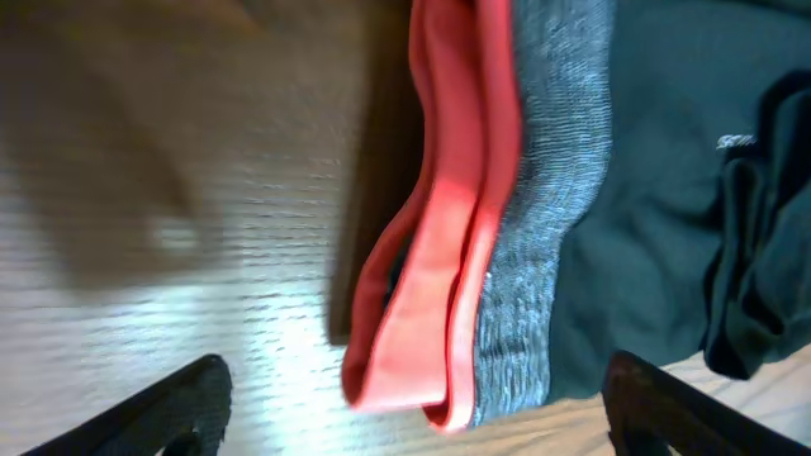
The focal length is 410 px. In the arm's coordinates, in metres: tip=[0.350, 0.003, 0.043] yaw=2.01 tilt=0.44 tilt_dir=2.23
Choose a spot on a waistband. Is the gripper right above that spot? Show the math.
Waistband: at (444, 253)
Where the gripper would land: (348, 287)
Gap right in the image ≈ 0.023 m
Gap up in the image ≈ 0.016 m
Image right, in the arm's axes = (cos(yaw), sin(yaw)) = (cos(2.01), sin(2.01)) = (-0.425, 0.905)
Image up, in the arm's axes = (-sin(yaw), cos(yaw)) = (-0.905, -0.425)
Move = gap right × image right + gap up × image up = 0.023 × (-0.425, 0.905) + 0.016 × (-0.905, -0.425) = (-0.024, 0.014) m
Target = tip + move = (0.350, 0.003) + (-0.024, 0.014) = (0.326, 0.017) m
Distance to move = √((-0.024)² + 0.014²) = 0.028 m
Lined up (within 0.02 m)? 0.028 ≥ 0.02, so no
